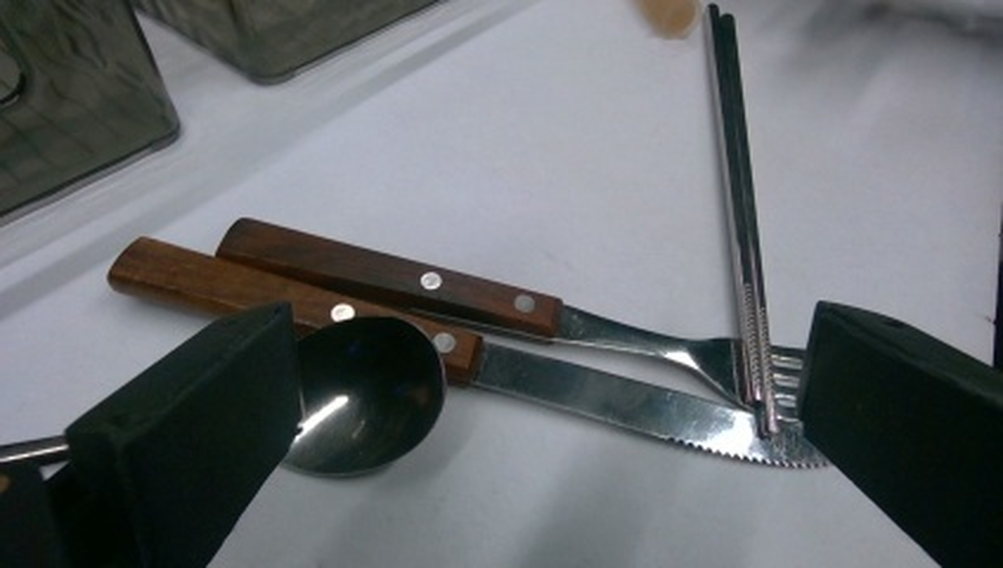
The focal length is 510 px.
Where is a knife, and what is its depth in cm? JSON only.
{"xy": [164, 273], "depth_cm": 13.3}
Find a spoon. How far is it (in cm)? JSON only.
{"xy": [370, 363], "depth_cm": 12.1}
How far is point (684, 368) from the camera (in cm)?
14.7
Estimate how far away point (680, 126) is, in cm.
21.9
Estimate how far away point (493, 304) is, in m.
0.142
